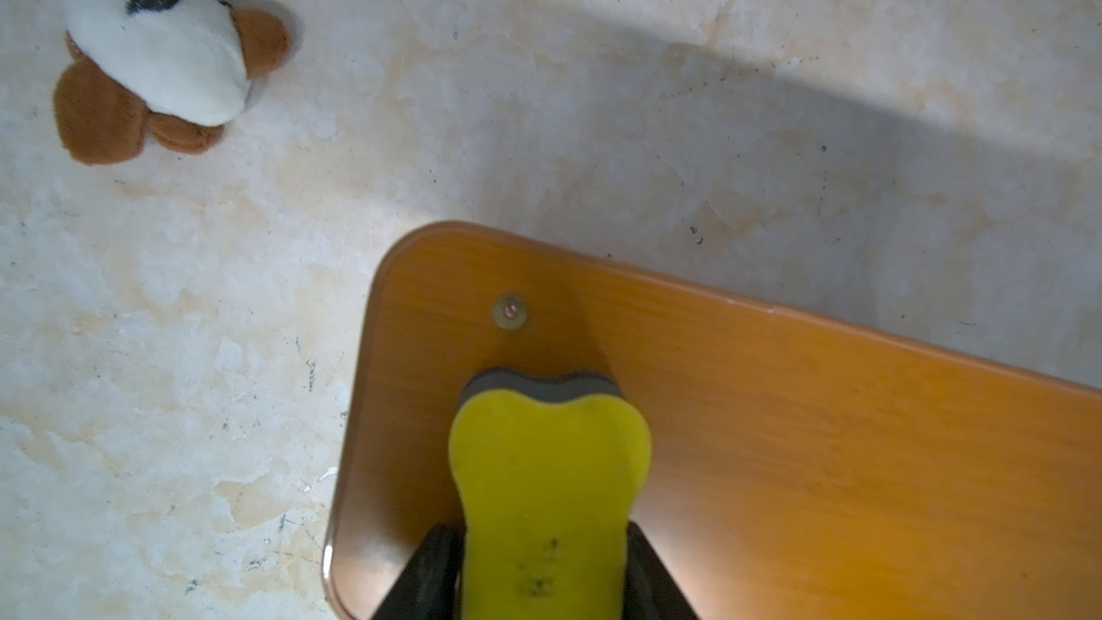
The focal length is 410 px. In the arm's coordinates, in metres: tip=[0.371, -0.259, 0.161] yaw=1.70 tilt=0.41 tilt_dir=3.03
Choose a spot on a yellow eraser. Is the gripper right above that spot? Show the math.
Yellow eraser: pixel (548, 467)
Spot straight below the gripper: (540, 541)
Offset right in the image ≈ -0.001 m
Offset up in the image ≈ 0.025 m
Image right, in the arm's axes = (cos(yaw), sin(yaw)) = (cos(1.70), sin(1.70)) = (-0.129, 0.992)
Image up, in the arm's axes = (-sin(yaw), cos(yaw)) = (-0.992, -0.129)
Move = offset right * image right + offset up * image up = -0.001 * (-0.129, 0.992) + 0.025 * (-0.992, -0.129) = (-0.025, -0.004) m
Target = tip + move = (0.371, -0.259) + (-0.025, -0.004) = (0.346, -0.263) m
Distance to move = sqrt((-0.025)^2 + (-0.004)^2) = 0.025 m
Lined up (within 0.02 m)? 0.025 >= 0.02, so no
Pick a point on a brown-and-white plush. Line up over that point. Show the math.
Brown-and-white plush: pixel (155, 51)
Spot straight below the gripper: (540, 541)
Offset right in the image ≈ -0.157 m
Offset up in the image ≈ 0.150 m
Image right, in the arm's axes = (cos(yaw), sin(yaw)) = (cos(1.70), sin(1.70)) = (-0.129, 0.992)
Image up, in the arm's axes = (-sin(yaw), cos(yaw)) = (-0.992, -0.129)
Move = offset right * image right + offset up * image up = -0.157 * (-0.129, 0.992) + 0.150 * (-0.992, -0.129) = (-0.129, -0.175) m
Target = tip + move = (0.371, -0.259) + (-0.129, -0.175) = (0.242, -0.434) m
Distance to move = sqrt((-0.129)^2 + (-0.175)^2) = 0.217 m
Lined up already (within 0.02 m)? 0.217 >= 0.02, so no
